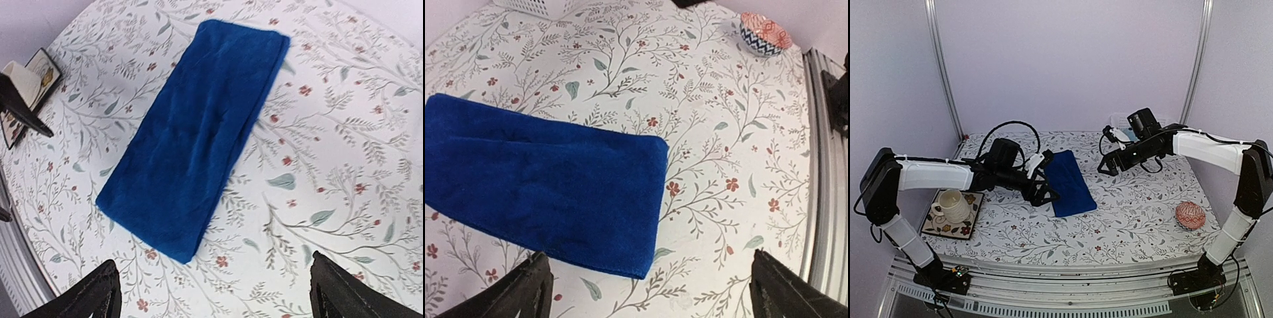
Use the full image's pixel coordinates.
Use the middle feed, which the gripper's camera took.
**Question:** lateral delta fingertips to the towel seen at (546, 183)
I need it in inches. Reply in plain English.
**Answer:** The arm's lateral step to align the jaws with the towel seen at (546, 183) is 4.1 in to the left.

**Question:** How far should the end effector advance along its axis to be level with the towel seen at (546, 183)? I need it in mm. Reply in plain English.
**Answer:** Ignoring sideways offset, the towel seen at (546, 183) is ahead of the fingertips along the tool axis by 121 mm.

